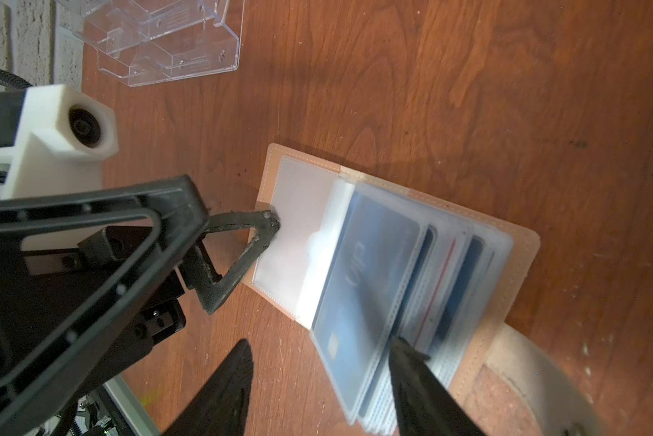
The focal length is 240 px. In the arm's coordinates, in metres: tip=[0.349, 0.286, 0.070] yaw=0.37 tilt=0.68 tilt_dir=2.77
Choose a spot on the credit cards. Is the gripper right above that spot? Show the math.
Credit cards: pixel (370, 271)
Going straight down, the gripper lands at: (353, 325)
Error right in the image ≈ 0.008 m
Error up in the image ≈ 0.025 m
Image right, in the arm's axes = (cos(yaw), sin(yaw)) = (cos(0.37), sin(0.37)) = (0.932, 0.362)
Image up, in the arm's axes = (-sin(yaw), cos(yaw)) = (-0.362, 0.932)
Move = error right × image right + error up × image up = 0.008 × (0.932, 0.362) + 0.025 × (-0.362, 0.932) = (-0.002, 0.026) m
New position = tip + move = (0.349, 0.286) + (-0.002, 0.026) = (0.347, 0.312) m
Length of the move = √((-0.002)² + 0.026²) = 0.026 m
Lined up (within 0.02 m)? 0.026 ≥ 0.02, so no
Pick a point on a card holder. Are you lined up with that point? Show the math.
Card holder: pixel (302, 211)
Going straight down, the gripper lands at: (353, 325)
Error right in the image ≈ -0.049 m
Error up in the image ≈ 0.050 m
Image right, in the arm's axes = (cos(yaw), sin(yaw)) = (cos(0.37), sin(0.37)) = (0.932, 0.362)
Image up, in the arm's axes = (-sin(yaw), cos(yaw)) = (-0.362, 0.932)
Move = error right × image right + error up × image up = -0.049 × (0.932, 0.362) + 0.050 × (-0.362, 0.932) = (-0.064, 0.029) m
New position = tip + move = (0.349, 0.286) + (-0.064, 0.029) = (0.285, 0.315) m
Length of the move = √((-0.064)² + 0.029²) = 0.070 m
Lined up (within 0.02 m)? 0.070 ≥ 0.02, so no
